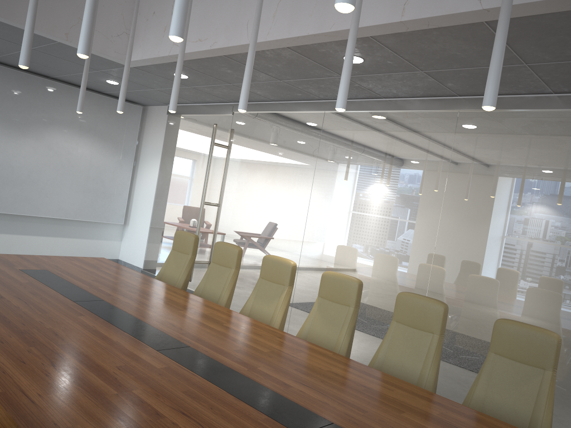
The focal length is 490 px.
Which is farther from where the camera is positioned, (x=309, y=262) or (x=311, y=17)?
(x=309, y=262)

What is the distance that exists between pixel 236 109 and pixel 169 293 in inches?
172

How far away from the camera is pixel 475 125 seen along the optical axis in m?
5.58

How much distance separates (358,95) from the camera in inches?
253

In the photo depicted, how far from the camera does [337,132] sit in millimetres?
6893

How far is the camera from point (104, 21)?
6425 mm

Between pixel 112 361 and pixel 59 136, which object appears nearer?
pixel 112 361

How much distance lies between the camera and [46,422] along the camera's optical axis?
2.03 meters

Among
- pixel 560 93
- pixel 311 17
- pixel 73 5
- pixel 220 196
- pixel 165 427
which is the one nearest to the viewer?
pixel 165 427

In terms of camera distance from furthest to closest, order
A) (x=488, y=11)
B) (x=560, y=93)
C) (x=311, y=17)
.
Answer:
(x=560, y=93)
(x=311, y=17)
(x=488, y=11)

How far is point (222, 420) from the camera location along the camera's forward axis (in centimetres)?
231

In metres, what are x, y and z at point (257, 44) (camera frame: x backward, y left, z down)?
(-4.99, 0.28, -1.71)

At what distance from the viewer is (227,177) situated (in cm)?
837

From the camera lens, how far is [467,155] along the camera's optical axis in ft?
18.4

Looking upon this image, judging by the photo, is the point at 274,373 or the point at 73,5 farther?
the point at 73,5

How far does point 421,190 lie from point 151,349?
3918 millimetres

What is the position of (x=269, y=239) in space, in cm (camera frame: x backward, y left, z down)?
(-757, 25, 39)

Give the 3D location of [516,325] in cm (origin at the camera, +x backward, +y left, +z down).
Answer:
(-342, -160, 77)

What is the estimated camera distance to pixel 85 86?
19.8 ft

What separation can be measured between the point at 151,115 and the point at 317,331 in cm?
723

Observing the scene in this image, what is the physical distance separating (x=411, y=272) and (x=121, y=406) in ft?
14.1

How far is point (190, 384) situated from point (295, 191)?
4.85m

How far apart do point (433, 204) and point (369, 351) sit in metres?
2.00
